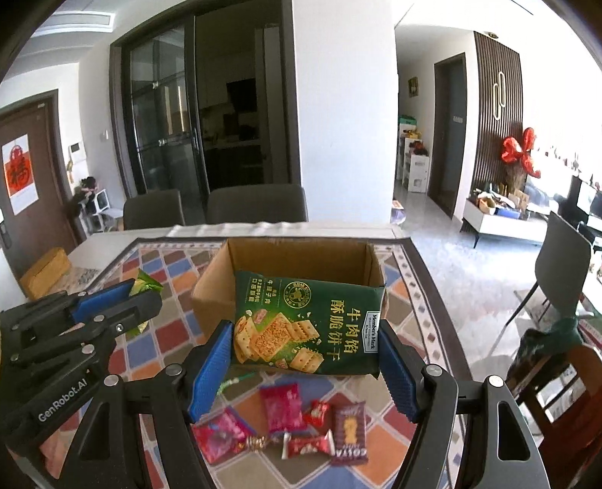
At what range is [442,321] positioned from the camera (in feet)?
1.227

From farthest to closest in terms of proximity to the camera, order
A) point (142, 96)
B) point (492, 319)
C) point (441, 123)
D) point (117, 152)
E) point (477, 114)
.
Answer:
point (441, 123) → point (477, 114) → point (117, 152) → point (142, 96) → point (492, 319)

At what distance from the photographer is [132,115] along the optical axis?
1.363 metres

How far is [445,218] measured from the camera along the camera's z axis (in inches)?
98.34

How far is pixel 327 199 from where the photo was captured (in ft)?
4.971

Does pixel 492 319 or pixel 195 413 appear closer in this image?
pixel 195 413

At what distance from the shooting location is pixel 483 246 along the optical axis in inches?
75.75

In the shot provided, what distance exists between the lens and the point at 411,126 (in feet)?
10.939

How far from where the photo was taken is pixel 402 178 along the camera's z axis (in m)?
3.649

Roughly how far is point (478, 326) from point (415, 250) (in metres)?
1.146

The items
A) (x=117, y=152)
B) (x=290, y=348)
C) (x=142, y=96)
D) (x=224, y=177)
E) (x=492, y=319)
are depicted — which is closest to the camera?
(x=290, y=348)

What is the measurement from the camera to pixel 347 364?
9.6 cm

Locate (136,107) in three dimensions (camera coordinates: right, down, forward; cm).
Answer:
(-135.7, -116.6, 134.3)

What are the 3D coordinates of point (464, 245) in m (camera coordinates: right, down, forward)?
(1.658, -0.013, 1.971)

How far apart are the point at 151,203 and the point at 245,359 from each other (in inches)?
42.59

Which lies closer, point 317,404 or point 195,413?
point 195,413

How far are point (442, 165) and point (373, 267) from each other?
3466 millimetres

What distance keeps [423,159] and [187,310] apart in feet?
11.887

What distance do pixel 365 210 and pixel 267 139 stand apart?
862 millimetres

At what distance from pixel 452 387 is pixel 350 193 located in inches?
58.91

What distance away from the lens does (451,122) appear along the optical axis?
2.378m

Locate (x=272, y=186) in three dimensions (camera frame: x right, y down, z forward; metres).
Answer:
(-0.101, -0.202, 0.802)

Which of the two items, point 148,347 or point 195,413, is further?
point 148,347
